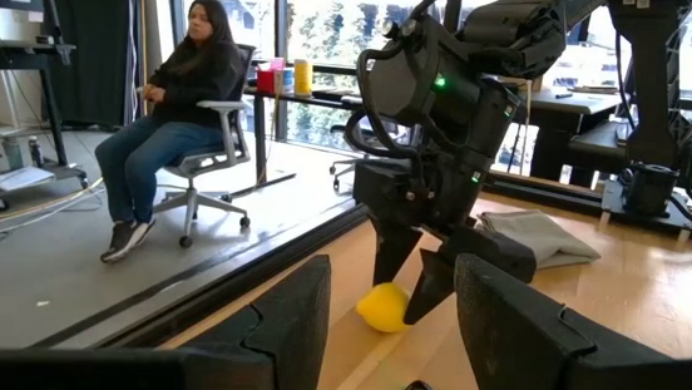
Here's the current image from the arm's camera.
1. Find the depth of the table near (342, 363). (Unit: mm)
329 mm.
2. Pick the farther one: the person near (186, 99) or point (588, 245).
The person near (186, 99).
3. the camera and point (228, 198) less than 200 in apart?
Yep.
